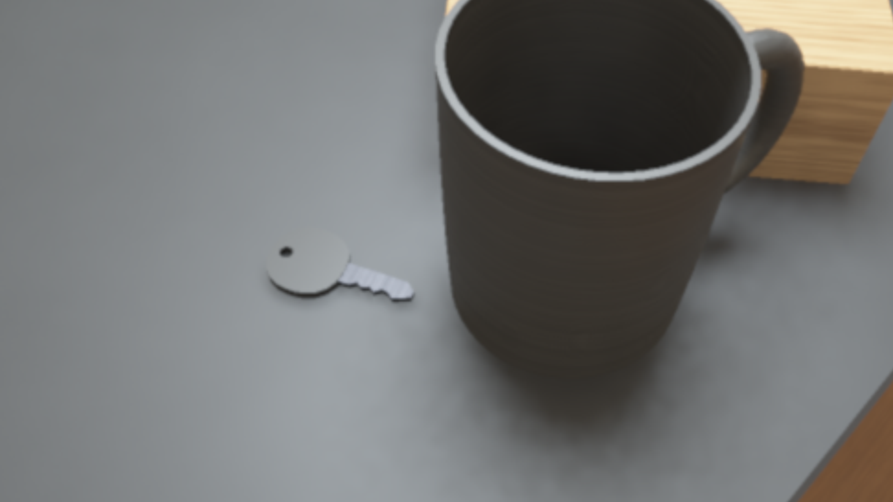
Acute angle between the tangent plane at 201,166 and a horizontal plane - 0 degrees
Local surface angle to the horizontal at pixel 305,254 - 0 degrees
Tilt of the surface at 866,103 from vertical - 0 degrees
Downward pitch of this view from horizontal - 53 degrees
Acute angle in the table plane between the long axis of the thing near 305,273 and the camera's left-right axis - 22 degrees
